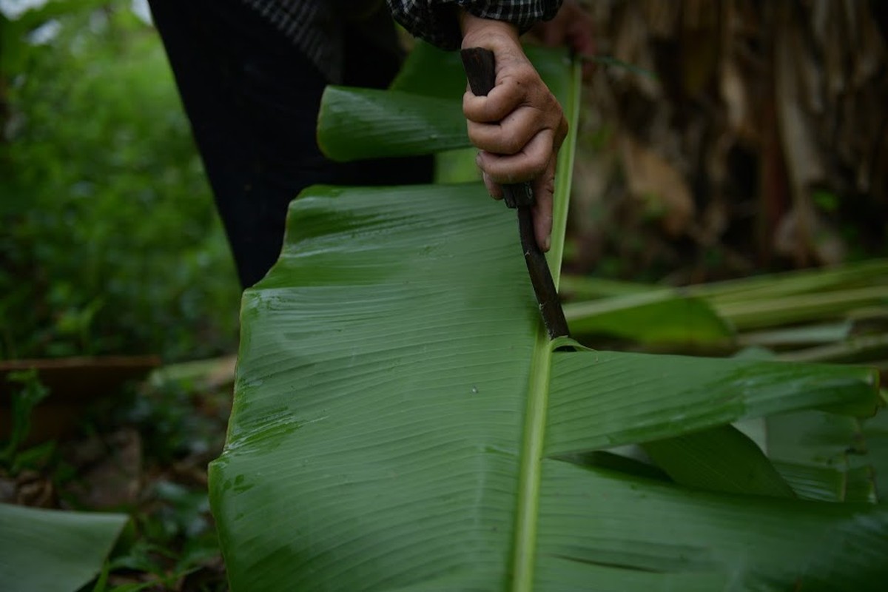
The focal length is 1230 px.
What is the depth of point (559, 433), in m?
0.915
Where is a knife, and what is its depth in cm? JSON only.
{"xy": [519, 201], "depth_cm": 97.7}
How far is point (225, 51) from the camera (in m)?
1.288
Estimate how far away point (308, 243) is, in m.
1.116
